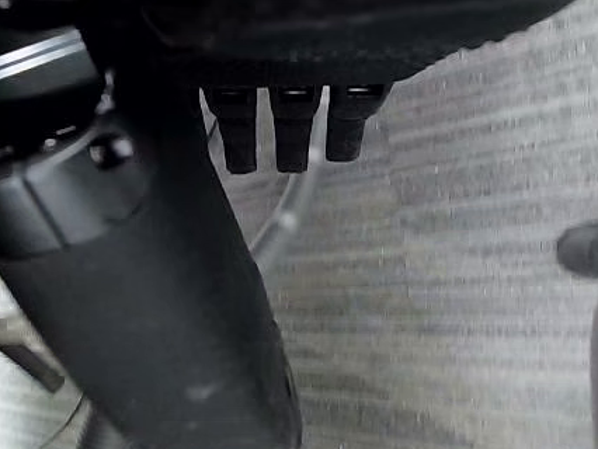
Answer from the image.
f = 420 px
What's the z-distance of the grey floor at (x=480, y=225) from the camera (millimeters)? 587 millimeters
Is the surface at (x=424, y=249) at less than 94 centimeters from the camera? yes
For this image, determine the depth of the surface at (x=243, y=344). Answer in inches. 2.8 inches
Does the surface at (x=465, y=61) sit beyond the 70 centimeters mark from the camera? no
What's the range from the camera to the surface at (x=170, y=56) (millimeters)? 58 millimeters
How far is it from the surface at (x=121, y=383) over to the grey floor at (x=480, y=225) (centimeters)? 58.9 centimeters
